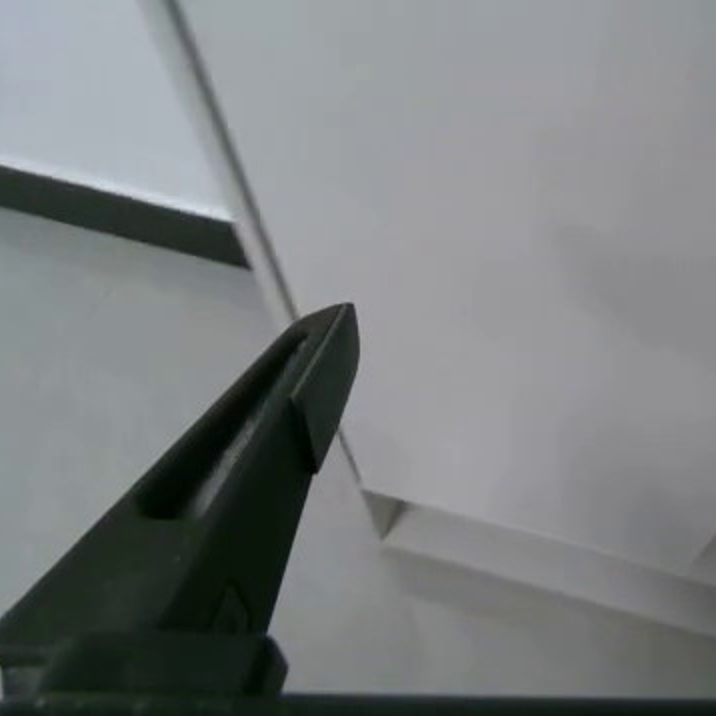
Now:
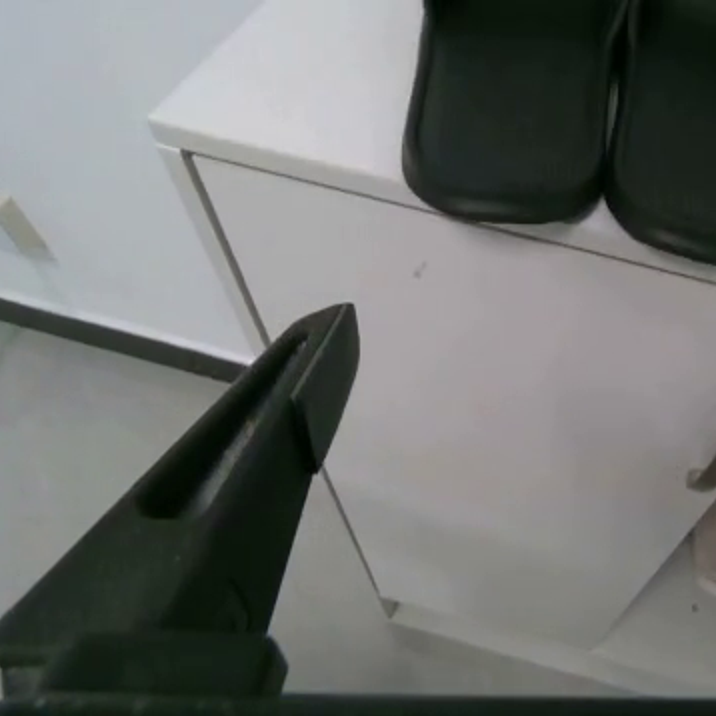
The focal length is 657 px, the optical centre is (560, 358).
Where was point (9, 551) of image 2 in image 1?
out of view
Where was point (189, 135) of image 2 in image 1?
out of view
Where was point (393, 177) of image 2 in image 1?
out of view
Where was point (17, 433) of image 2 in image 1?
out of view
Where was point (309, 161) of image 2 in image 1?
out of view
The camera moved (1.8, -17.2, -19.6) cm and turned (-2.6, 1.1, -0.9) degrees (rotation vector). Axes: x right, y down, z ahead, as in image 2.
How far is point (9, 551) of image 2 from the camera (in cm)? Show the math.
Match in image 1: out of view, so can't triangulate
Depth by eye ~ 76.0 cm
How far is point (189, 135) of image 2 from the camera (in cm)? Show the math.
Match in image 1: out of view, so can't triangulate
Depth by eye ~ 23.5 cm
